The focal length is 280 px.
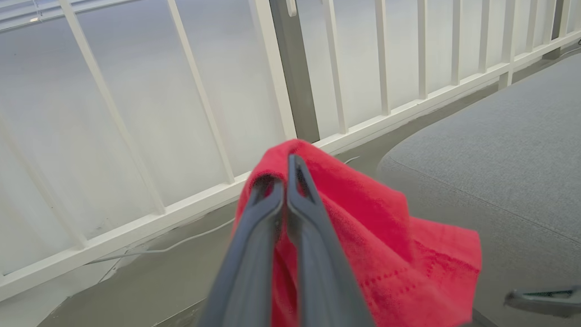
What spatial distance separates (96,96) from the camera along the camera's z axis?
71.4 centimetres

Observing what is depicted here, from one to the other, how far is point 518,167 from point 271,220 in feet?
1.771

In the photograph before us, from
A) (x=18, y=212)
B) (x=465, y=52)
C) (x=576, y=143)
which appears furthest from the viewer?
(x=465, y=52)

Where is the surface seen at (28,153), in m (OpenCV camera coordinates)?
(-0.530, -0.019, 0.503)

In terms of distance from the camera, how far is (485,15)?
1.034 m

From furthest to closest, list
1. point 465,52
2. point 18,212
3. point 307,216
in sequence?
point 465,52 > point 18,212 > point 307,216

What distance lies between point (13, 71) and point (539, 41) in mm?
2028

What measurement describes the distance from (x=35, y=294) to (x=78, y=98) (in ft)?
1.749

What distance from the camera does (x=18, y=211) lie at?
0.627 meters

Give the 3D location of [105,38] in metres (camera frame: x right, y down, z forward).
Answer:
(-0.501, -0.337, 0.681)

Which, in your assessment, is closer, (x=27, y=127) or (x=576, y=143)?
(x=576, y=143)

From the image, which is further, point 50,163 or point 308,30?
point 308,30

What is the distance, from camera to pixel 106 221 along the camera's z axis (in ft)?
2.783

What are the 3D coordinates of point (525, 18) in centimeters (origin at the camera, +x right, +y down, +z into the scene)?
(104.2, -64.1, 119.1)

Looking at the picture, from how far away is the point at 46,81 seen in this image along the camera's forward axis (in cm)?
64.9

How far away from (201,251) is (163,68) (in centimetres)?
56.1

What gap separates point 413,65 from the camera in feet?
4.113

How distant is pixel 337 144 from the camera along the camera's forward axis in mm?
888

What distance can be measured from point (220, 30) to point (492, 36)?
43.65 inches

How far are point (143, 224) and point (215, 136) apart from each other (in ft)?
0.930

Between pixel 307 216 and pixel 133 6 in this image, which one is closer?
pixel 307 216

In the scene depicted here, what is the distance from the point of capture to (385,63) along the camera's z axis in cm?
87.9

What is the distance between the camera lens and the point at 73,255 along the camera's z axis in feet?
1.980
